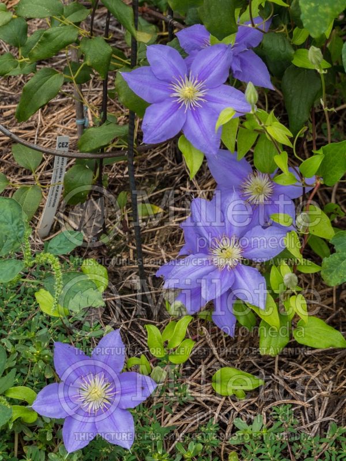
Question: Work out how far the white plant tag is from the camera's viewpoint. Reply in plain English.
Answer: Roughly 110.4 cm from the viewpoint.

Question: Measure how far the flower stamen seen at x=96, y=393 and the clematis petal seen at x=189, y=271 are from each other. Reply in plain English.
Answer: Straight line: 16.2 cm.

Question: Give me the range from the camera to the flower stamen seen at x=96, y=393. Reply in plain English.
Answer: It's roughly 93.1 cm from the lens.

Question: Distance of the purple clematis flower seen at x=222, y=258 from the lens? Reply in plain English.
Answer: 94.4 cm, roughly.

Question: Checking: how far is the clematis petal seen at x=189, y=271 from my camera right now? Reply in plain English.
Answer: Depth: 94.1 cm.

